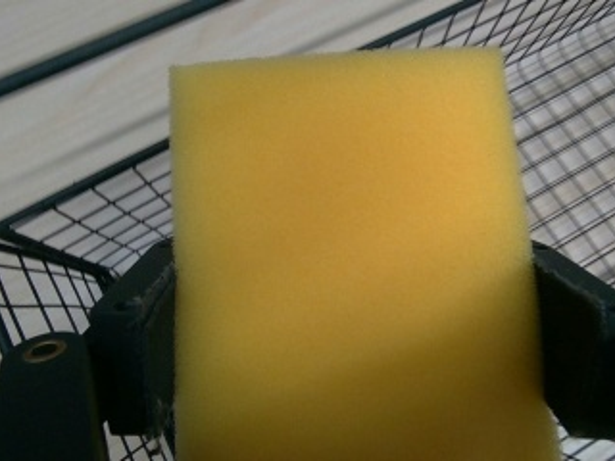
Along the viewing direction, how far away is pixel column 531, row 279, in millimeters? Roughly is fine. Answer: 74 mm.
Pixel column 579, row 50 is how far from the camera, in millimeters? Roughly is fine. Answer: 216 mm.
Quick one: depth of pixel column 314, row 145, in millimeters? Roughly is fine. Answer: 72 mm.
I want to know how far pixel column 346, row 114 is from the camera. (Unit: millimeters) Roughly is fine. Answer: 72 mm.
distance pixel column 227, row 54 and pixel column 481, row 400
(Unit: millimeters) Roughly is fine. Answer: 201 mm.
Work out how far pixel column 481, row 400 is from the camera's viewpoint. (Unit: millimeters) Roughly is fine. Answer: 70 mm.
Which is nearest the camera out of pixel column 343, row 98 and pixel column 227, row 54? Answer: Pixel column 343, row 98.
